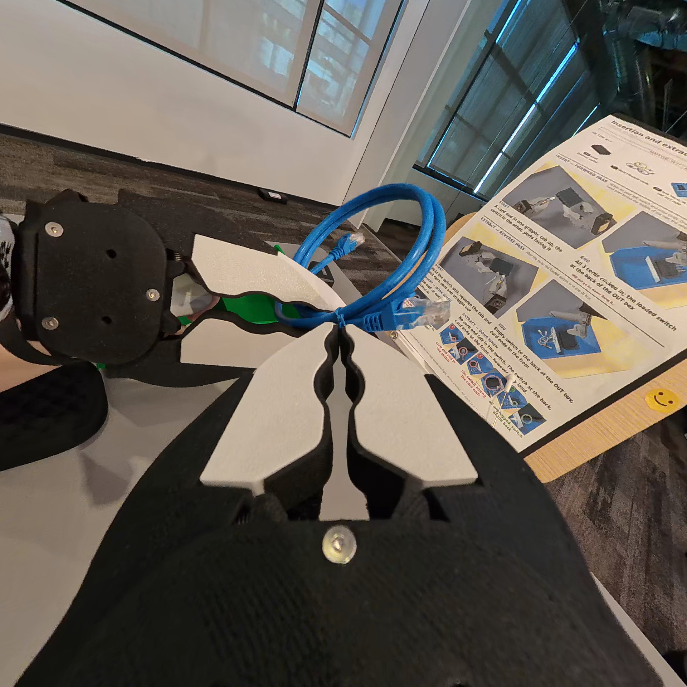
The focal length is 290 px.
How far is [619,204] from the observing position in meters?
0.353

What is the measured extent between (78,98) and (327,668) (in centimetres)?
297.4

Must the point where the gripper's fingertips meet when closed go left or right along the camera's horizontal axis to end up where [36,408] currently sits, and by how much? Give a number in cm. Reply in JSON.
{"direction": "left", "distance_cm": 31.4}

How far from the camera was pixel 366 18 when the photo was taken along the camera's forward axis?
2427mm

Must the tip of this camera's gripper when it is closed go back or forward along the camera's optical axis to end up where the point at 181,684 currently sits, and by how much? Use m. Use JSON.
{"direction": "back", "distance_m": 0.108}

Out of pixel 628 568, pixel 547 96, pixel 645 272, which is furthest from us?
pixel 547 96

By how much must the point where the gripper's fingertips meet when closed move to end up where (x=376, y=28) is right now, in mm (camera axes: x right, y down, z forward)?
(291, -2748, 2375)

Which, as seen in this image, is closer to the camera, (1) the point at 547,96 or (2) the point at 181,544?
(2) the point at 181,544

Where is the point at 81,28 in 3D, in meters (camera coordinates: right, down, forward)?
(-1.524, -1.832, 1.676)

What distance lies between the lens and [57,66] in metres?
1.724

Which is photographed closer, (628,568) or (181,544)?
(181,544)

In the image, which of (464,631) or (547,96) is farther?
(547,96)

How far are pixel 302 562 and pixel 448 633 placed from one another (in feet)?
0.076

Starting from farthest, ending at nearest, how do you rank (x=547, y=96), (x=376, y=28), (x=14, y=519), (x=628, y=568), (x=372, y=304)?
1. (x=547, y=96)
2. (x=376, y=28)
3. (x=628, y=568)
4. (x=14, y=519)
5. (x=372, y=304)

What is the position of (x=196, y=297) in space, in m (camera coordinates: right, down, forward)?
(-0.087, -0.027, 0.171)

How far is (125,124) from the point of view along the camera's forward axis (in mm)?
2057

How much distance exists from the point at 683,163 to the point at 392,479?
566 millimetres

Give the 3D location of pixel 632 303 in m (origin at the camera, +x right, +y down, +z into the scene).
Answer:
(0.323, -0.045, 0.323)

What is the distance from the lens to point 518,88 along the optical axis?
3.860 meters

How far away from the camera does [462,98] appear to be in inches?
138.43

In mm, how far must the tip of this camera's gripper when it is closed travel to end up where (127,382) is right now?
363

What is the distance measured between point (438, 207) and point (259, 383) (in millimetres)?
129

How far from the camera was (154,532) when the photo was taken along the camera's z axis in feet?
0.182

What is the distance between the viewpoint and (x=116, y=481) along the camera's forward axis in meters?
0.299

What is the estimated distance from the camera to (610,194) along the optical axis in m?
0.360

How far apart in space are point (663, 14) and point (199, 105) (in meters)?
4.058

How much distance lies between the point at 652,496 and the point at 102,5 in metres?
4.839
